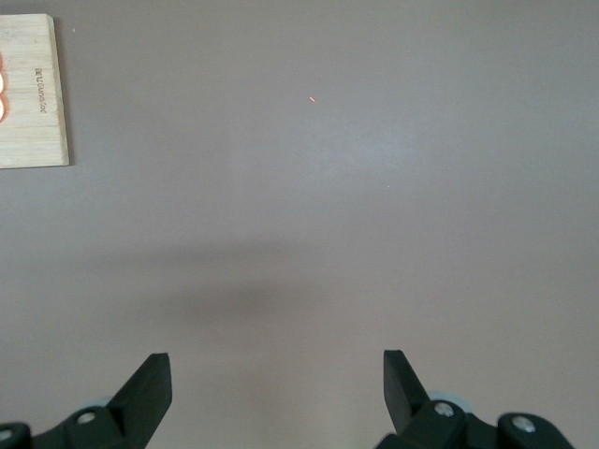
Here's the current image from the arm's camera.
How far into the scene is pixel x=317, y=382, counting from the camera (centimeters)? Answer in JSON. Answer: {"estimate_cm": 65.2}
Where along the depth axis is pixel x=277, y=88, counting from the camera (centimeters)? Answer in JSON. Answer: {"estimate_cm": 59.8}
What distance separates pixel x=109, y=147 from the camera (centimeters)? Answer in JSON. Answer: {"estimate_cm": 60.7}
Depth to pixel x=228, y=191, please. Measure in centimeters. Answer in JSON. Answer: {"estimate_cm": 61.6}
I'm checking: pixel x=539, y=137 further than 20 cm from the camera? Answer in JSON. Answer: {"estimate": true}
